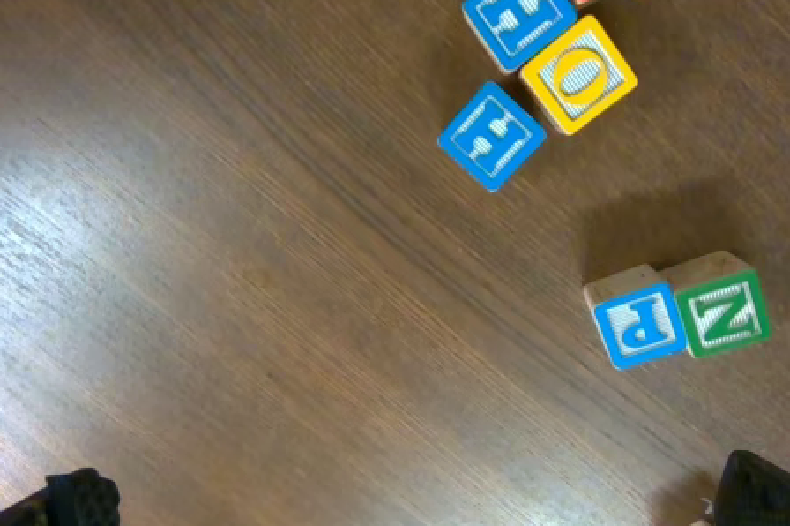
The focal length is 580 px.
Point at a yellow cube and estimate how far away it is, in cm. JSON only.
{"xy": [577, 75], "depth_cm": 20.4}
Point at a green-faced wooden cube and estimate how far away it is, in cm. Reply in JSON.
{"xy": [713, 283], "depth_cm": 21.8}
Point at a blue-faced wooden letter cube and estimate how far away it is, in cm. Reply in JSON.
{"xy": [491, 138], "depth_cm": 21.6}
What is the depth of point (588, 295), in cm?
24.5
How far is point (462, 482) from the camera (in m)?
0.297
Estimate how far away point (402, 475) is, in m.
0.302
